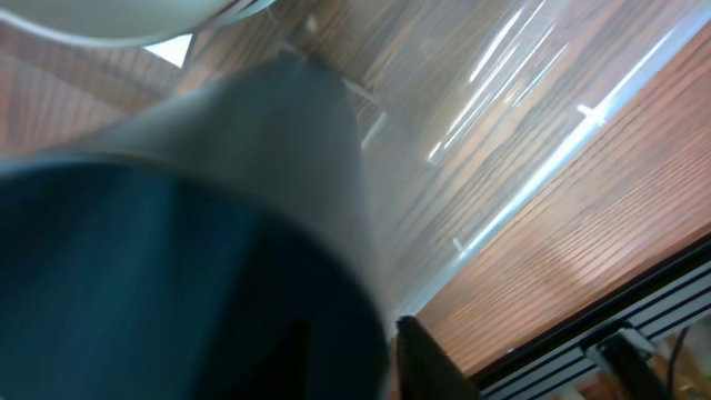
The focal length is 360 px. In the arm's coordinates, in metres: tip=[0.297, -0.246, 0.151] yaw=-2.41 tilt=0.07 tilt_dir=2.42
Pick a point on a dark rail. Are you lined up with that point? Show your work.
Dark rail: pixel (622, 322)
Where the gripper would land: (354, 130)
Gap right in the picture: about 0.229 m
Gap up in the picture: about -0.165 m
Picture right, in the arm's axes = (cos(yaw), sin(yaw)) = (cos(-2.41), sin(-2.41)) = (-0.744, -0.668)
Picture up, in the arm's axes = (-sin(yaw), cos(yaw)) = (0.668, -0.744)
Move = gap right * picture right + gap up * picture up = 0.229 * (-0.744, -0.668) + (-0.165) * (0.668, -0.744) = (-0.281, -0.030) m
Goal = tip + move = (0.297, -0.246) + (-0.281, -0.030) = (0.016, -0.276) m
Distance to move = sqrt((-0.281)^2 + (-0.030)^2) = 0.283 m
Lined up (within 0.02 m)? 0.283 >= 0.02, so no
